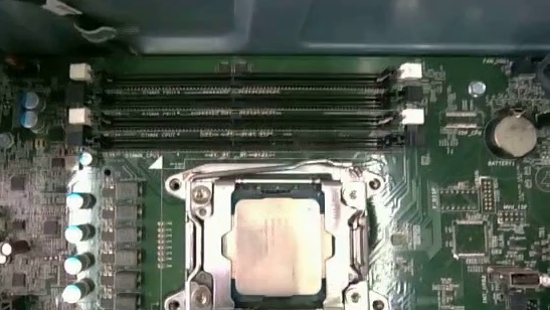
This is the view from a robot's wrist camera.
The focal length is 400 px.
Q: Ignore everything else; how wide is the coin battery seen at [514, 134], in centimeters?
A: I'd put it at 2.2 cm.
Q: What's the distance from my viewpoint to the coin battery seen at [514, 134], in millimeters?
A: Roughly 185 mm from the viewpoint.
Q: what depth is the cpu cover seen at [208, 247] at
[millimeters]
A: Maybe 180 mm.
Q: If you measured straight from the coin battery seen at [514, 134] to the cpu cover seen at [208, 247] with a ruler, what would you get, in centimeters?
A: They're about 15.2 cm apart.
